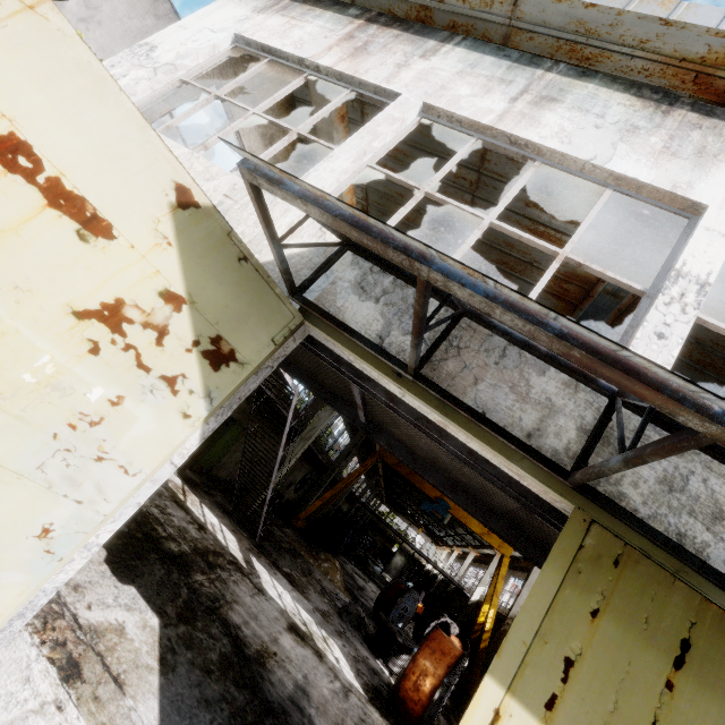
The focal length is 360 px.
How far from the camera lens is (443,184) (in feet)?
27.8

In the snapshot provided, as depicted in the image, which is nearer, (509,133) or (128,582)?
(509,133)

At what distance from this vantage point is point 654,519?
2637mm

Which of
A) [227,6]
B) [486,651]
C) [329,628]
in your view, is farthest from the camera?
[486,651]

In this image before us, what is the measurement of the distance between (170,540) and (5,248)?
23.4 ft

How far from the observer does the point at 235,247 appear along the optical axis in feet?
10.1

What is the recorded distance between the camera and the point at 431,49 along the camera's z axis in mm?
5785

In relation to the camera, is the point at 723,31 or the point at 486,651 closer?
the point at 723,31

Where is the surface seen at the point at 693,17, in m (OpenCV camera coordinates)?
(4.11, -4.28, 4.50)

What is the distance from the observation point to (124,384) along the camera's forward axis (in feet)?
9.07

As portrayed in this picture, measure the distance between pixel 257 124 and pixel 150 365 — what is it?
28.1 ft

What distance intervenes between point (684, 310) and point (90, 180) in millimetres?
4983

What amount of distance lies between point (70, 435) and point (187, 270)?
1.48m

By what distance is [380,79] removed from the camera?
5.48 metres

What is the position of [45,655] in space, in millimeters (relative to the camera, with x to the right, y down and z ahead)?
(-3021, 2794, 3459)

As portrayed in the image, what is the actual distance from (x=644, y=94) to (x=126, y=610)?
9782mm

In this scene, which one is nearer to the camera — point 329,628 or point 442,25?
point 442,25

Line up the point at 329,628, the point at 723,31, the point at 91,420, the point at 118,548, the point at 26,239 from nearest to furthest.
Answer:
the point at 26,239 → the point at 91,420 → the point at 723,31 → the point at 118,548 → the point at 329,628

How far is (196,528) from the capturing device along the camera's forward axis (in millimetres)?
9305

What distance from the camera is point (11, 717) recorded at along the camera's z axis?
2.83 meters

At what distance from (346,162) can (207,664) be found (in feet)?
23.4

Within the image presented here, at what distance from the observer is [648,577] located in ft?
8.11

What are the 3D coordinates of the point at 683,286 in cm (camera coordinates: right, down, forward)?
(310, -74, 350)
